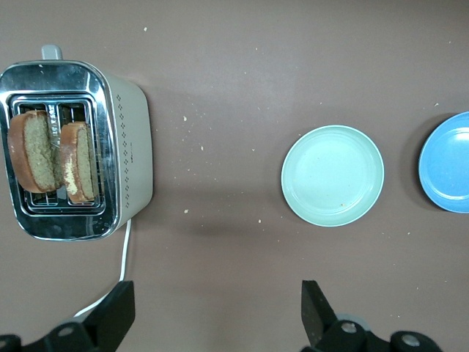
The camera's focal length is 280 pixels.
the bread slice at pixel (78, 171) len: 99 mm.
